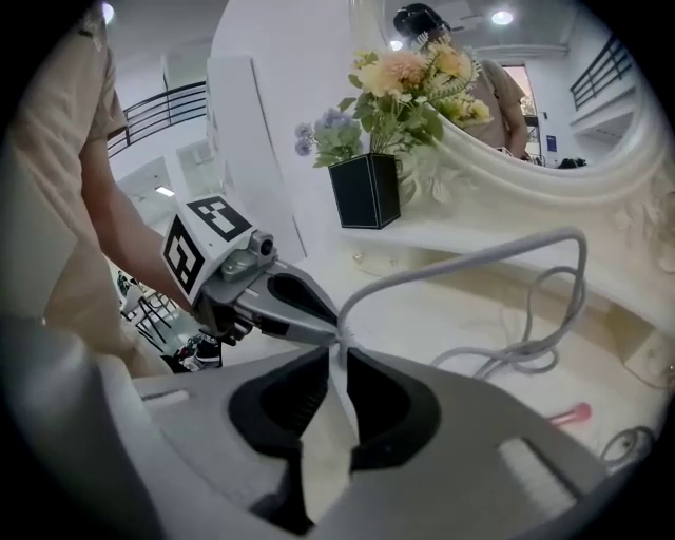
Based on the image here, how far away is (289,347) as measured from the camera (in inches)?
8.33

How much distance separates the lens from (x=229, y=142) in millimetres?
586

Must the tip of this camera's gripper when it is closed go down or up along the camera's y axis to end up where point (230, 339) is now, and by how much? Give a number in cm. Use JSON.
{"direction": "down", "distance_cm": 3.2}

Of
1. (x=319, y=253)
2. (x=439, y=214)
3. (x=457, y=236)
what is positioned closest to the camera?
(x=457, y=236)

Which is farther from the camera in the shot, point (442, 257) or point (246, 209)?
point (246, 209)

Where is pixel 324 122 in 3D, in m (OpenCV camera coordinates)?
(-0.031, -0.311, 0.270)

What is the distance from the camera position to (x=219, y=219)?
0.123 metres

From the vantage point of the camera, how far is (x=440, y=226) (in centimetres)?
23.5

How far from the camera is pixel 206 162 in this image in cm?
232.5

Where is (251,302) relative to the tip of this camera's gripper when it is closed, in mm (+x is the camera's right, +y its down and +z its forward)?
(-68, -24, 19)

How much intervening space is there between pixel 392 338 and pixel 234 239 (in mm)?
206

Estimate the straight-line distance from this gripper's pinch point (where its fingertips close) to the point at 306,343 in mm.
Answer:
48

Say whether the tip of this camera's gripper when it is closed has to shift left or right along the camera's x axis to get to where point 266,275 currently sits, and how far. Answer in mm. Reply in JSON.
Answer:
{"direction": "left", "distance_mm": 70}

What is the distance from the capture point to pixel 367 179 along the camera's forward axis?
0.221m

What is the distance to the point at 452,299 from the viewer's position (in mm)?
212

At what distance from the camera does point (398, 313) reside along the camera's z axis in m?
0.220

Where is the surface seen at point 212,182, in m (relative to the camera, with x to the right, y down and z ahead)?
(-2.686, -1.821, 2.627)

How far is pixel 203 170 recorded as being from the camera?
7.824 ft

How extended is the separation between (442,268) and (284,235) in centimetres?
95.6

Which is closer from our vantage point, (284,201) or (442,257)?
(442,257)

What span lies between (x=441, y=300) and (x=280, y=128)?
2.963 feet

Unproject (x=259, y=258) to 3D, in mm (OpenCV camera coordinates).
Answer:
(-83, -10, 157)

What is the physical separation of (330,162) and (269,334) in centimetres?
34.8

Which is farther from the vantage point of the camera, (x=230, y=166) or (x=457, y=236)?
(x=230, y=166)

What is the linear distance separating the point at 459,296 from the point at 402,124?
0.852 ft

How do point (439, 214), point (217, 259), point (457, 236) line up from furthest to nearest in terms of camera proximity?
point (439, 214) → point (457, 236) → point (217, 259)

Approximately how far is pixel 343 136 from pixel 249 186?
0.681m
